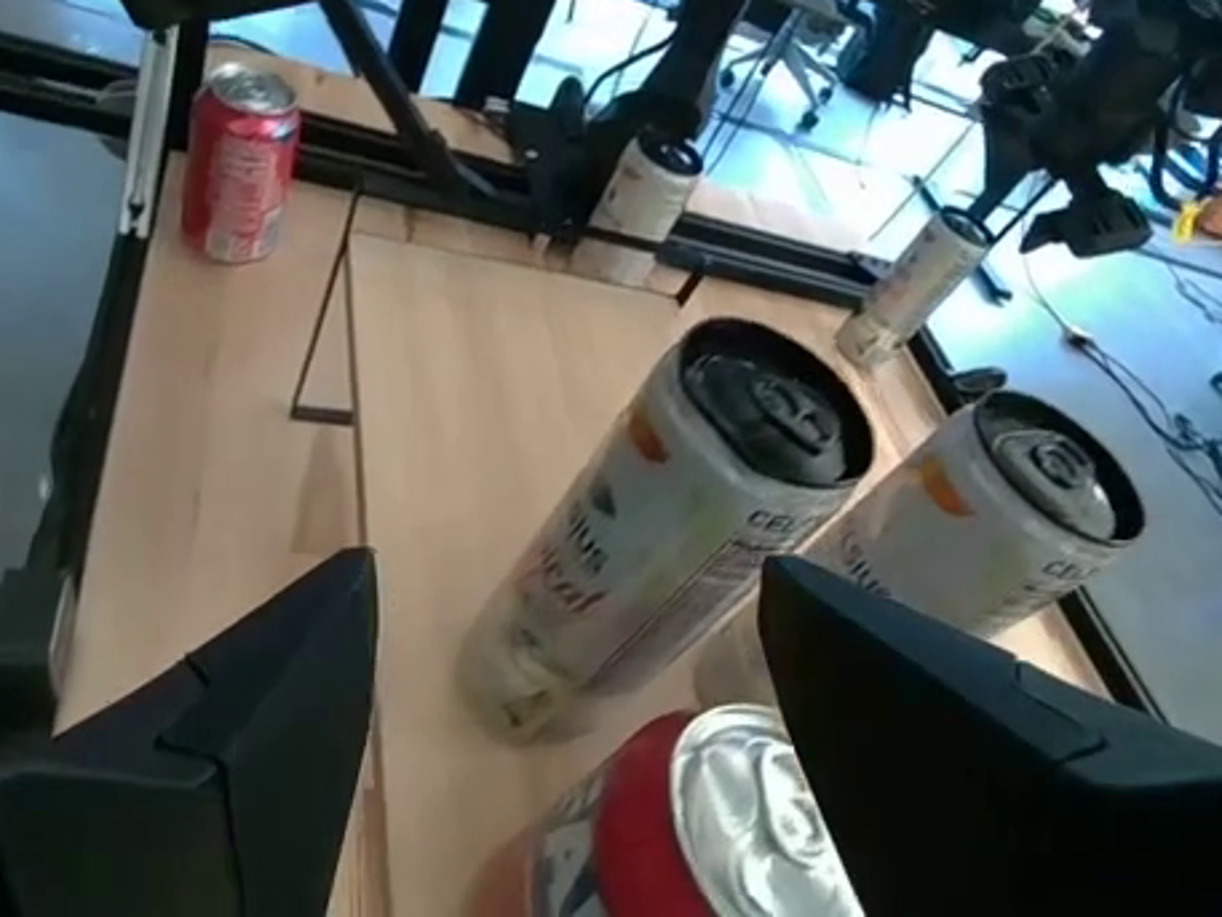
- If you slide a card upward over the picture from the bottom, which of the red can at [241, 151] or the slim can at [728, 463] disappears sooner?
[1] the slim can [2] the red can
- 1
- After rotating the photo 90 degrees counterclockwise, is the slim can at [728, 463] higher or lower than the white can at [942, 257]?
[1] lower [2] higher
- 1
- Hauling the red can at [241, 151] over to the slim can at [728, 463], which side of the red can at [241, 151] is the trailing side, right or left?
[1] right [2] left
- 2
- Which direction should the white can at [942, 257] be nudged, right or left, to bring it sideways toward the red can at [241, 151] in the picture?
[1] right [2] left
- 2
